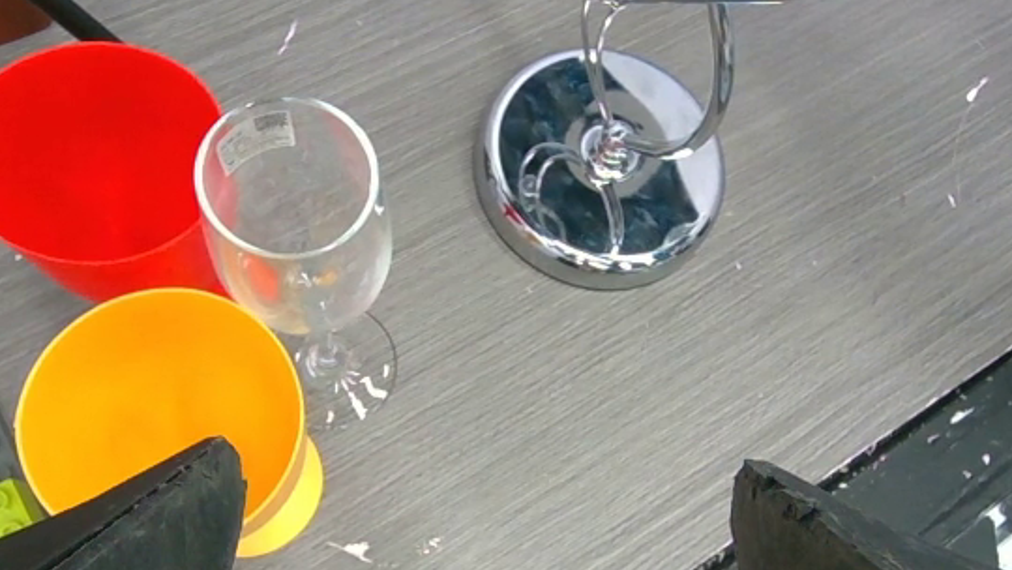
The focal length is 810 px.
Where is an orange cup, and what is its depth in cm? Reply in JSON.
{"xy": [165, 372], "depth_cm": 28.8}
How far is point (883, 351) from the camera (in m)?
0.479
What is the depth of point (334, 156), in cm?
23.1
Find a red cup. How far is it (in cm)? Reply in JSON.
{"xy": [83, 124], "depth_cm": 29.6}
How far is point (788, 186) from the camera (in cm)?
49.6
